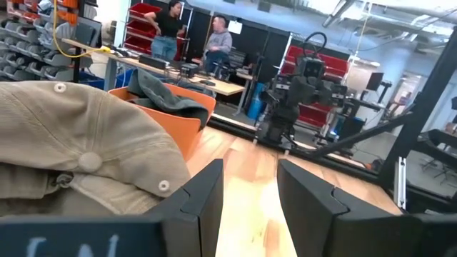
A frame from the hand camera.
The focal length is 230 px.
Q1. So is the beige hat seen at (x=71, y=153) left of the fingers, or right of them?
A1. Left.

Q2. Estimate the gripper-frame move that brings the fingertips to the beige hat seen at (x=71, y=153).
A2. Left by 0.133 metres, down by 0.022 metres, forward by 0.064 metres.

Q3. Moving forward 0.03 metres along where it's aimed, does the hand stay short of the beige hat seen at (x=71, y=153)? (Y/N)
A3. Y.

